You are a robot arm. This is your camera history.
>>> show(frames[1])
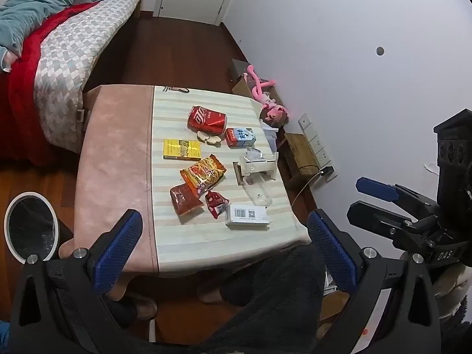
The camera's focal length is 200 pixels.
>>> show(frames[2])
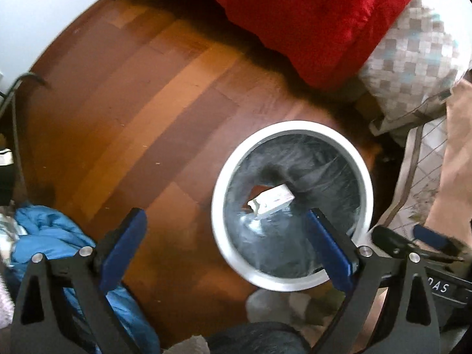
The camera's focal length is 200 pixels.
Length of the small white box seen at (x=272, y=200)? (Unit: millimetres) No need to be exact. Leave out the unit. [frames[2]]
100
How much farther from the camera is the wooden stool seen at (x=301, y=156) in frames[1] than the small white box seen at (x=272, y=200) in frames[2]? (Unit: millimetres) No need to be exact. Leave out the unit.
628
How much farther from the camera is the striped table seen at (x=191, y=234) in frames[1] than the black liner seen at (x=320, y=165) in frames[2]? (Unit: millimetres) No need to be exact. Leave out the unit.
78
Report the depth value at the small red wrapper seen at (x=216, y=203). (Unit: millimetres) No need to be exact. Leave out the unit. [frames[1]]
460
